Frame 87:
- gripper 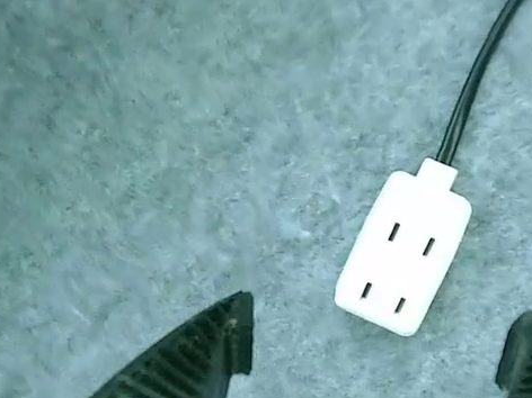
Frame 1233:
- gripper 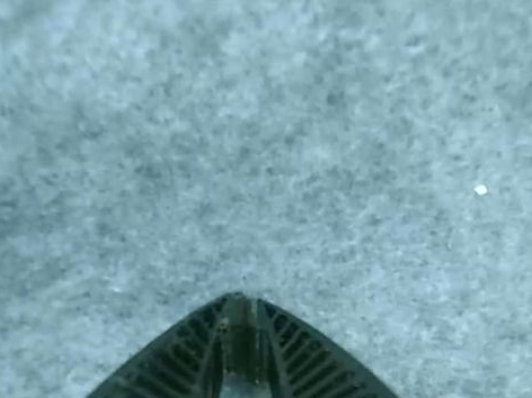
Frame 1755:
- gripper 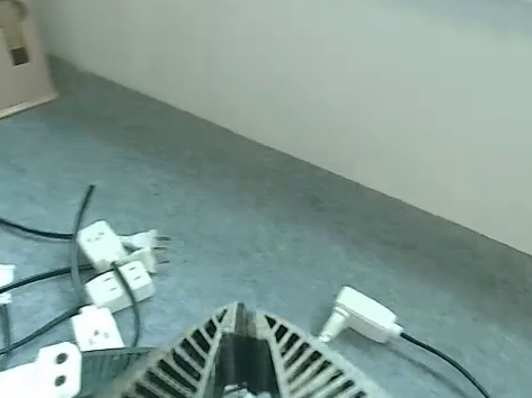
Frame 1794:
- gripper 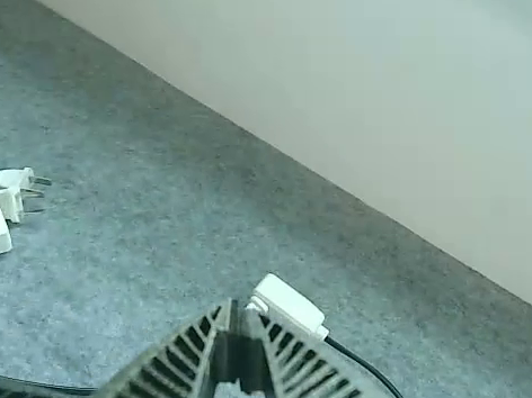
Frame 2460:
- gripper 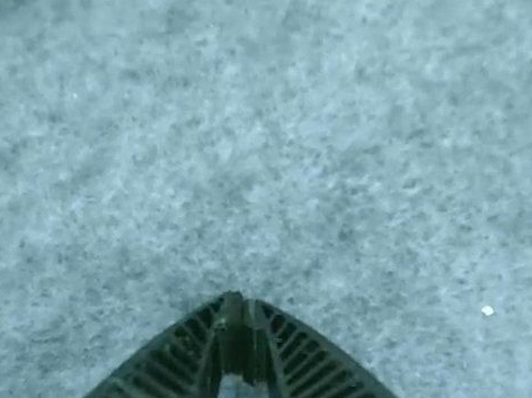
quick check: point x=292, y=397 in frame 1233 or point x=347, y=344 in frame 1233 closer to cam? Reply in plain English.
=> Point x=292, y=397 in frame 1233, I think.
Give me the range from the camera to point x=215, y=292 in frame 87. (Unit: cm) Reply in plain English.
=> About 21.0 centimetres.
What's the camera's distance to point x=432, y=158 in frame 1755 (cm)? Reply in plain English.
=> Point x=432, y=158 in frame 1755 sits about 52.0 centimetres away.
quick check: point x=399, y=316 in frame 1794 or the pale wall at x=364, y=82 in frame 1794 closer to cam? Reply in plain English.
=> Point x=399, y=316 in frame 1794.
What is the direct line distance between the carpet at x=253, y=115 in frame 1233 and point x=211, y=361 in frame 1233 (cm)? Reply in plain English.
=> Around 5.1 centimetres.
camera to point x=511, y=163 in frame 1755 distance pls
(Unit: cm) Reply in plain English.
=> Maybe 47.9 centimetres.
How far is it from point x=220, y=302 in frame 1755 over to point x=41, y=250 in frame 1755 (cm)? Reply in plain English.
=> Around 16.2 centimetres, point to point.
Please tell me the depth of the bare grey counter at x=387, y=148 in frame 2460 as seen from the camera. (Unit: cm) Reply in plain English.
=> I'd estimate 12.3 centimetres.
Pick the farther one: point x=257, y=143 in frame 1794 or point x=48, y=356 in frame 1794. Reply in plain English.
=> The more distant is point x=257, y=143 in frame 1794.
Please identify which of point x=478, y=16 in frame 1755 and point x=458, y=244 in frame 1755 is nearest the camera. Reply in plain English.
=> Looks like point x=478, y=16 in frame 1755.
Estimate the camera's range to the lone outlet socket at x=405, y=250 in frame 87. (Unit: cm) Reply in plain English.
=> It's 16.2 centimetres away.
